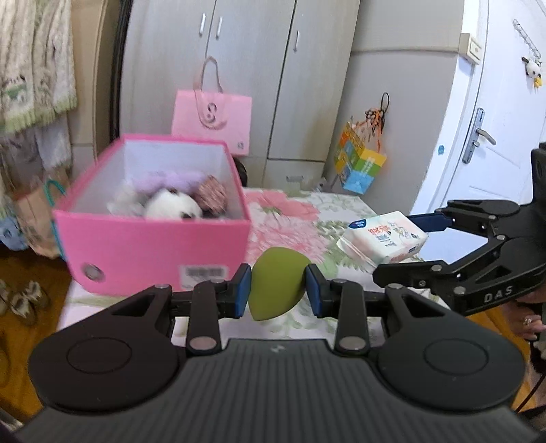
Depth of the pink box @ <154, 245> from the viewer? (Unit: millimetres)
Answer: 220 mm
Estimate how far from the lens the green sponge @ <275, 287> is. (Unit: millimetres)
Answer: 150 mm
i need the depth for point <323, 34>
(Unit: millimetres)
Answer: 993 mm
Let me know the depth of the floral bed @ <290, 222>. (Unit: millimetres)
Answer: 473 mm
